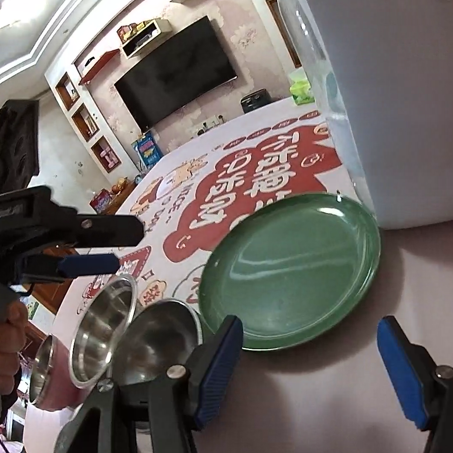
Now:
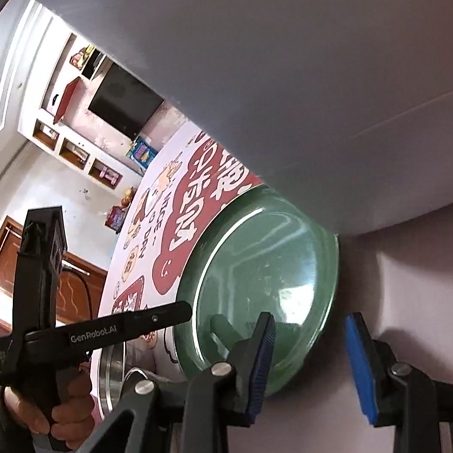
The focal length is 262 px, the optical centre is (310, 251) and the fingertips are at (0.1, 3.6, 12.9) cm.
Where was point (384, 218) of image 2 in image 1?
[408, 221]
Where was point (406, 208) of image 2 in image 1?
[421, 213]
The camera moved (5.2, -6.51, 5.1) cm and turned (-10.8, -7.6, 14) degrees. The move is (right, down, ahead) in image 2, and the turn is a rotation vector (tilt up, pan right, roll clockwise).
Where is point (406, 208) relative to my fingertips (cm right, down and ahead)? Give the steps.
Match in image 1: (421, 213)
Lens distortion: too large to triangulate
Depth by eye: about 11.2 cm
Right of the camera: about 4.4 cm
Down from the camera: about -1.9 cm
From the fingertips = (right, down, depth) - fingertips = (4.4, -1.9, 11.2) - (0.1, 3.6, 12.9) = (4.3, -5.5, -1.7) cm
Between the fingers? no
